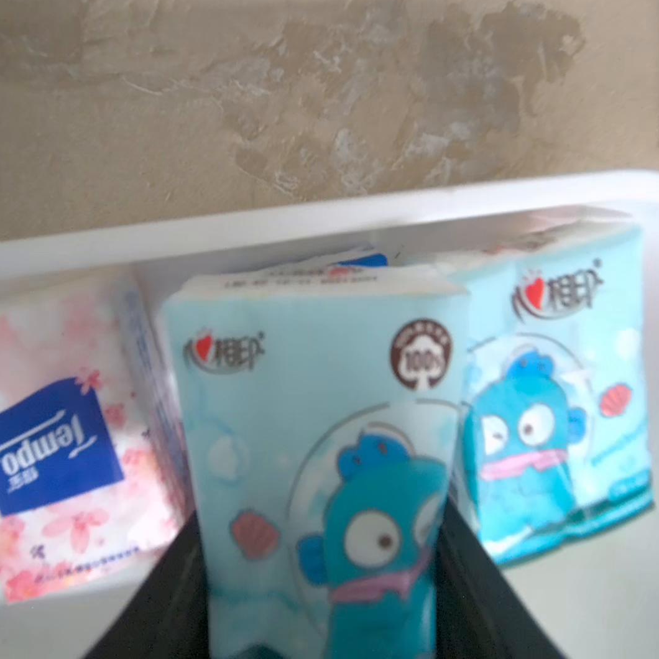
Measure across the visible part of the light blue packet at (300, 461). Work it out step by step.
Physical size: about 4.3 cm
Endpoints: (191, 463), (454, 460)
Apparent size = sqrt((454 - 191)^2 + (463 - 460)^2) = 263 px
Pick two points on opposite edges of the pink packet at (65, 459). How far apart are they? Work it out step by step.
Physical size: about 7.0 cm
Endpoints: (16, 297), (101, 576)
Apparent size = sqrt((101 - 16)^2 + (576 - 297)^2) = 292 px
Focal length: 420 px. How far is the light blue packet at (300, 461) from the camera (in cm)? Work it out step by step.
Distance from the camera = focal length * physical size / apparent size = 420 * 4.3 / 263 = 6.9 cm
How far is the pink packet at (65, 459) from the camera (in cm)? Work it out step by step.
Distance from the camera = focal length * physical size / apparent size = 420 * 7.0 / 292 = 10.1 cm
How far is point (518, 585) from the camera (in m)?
0.165
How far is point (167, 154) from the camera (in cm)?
12.6
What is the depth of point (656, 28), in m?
0.144
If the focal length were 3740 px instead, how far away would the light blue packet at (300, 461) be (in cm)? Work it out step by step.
Distance from the camera = focal length * physical size / apparent size = 3740 * 4.3 / 263 = 61.1 cm
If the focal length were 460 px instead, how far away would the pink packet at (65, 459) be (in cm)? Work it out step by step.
Distance from the camera = focal length * physical size / apparent size = 460 * 7.0 / 292 = 11.0 cm
